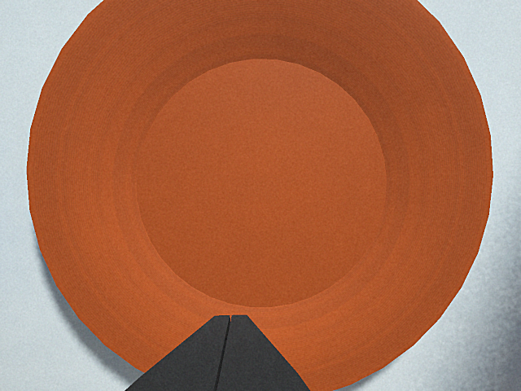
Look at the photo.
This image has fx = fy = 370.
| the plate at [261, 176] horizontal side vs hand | right |
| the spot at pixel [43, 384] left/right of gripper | left |
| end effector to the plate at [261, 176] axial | 9.2 cm |
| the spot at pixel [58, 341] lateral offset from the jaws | left by 11.1 cm |
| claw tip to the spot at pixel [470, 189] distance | 15.1 cm |
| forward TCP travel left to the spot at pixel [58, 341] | 9.6 cm |
